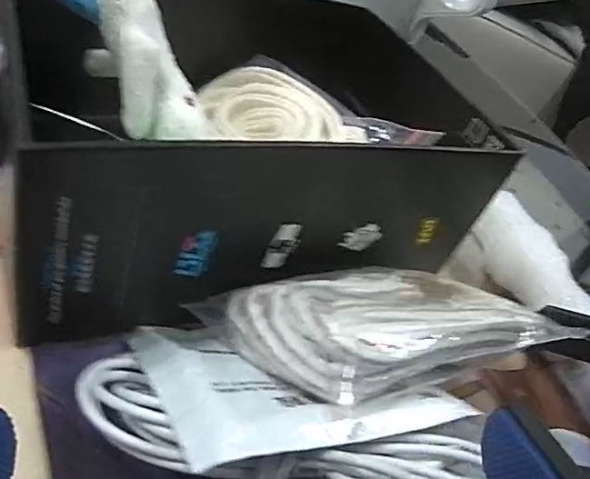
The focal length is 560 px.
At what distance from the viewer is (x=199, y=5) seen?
222 millimetres

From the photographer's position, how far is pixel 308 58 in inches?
10.58

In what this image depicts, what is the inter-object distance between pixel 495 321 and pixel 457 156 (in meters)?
0.057

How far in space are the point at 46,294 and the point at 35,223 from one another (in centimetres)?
2.7

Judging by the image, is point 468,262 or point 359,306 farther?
point 468,262

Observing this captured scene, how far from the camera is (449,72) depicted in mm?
509

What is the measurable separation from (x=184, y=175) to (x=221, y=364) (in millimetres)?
56

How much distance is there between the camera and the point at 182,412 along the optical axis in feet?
0.447

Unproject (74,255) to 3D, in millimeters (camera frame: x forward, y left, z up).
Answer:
(135, 56, -4)

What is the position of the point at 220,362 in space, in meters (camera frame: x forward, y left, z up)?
(0.156, 0.021, -0.035)

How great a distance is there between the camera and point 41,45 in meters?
0.198

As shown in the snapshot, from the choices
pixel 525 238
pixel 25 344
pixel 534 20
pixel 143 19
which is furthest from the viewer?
pixel 534 20

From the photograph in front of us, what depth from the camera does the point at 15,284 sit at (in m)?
0.135

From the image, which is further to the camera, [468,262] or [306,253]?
[468,262]

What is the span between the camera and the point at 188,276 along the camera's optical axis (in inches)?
6.40

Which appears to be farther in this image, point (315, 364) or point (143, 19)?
point (143, 19)

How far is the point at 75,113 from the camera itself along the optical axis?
228 mm

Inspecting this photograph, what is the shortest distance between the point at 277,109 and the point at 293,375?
0.116 meters

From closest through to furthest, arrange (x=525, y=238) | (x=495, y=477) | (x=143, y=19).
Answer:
(x=495, y=477)
(x=143, y=19)
(x=525, y=238)

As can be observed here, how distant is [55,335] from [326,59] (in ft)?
0.627

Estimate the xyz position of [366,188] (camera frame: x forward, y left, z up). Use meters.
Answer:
(0.173, -0.022, 0.016)

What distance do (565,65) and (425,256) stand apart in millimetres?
1467

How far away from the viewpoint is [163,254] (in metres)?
0.151
